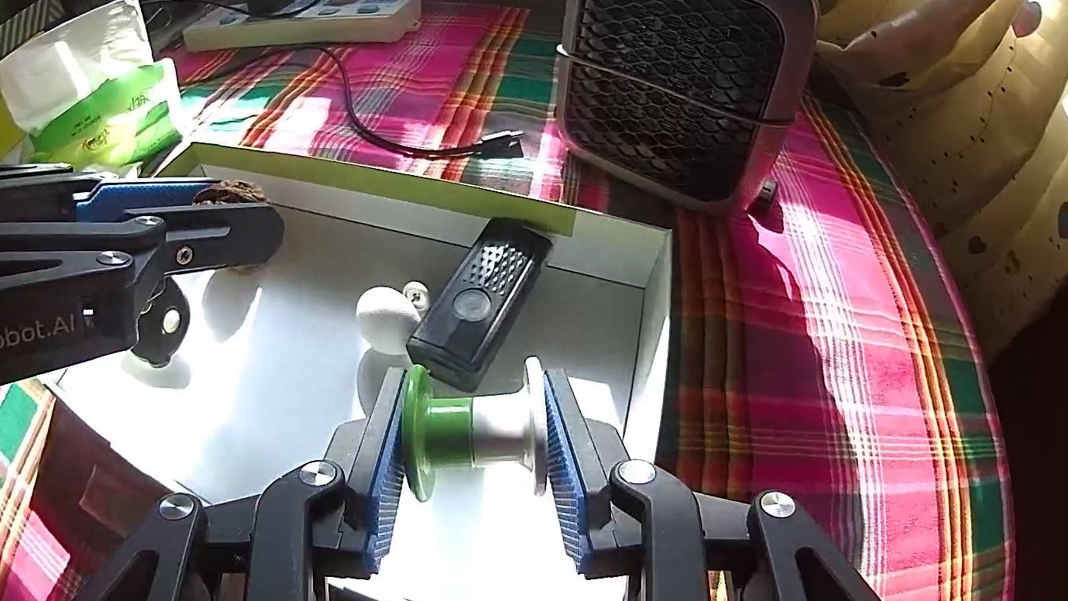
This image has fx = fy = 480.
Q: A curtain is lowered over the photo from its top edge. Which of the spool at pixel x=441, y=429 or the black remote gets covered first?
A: the black remote
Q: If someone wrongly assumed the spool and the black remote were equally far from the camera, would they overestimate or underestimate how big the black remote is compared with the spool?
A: underestimate
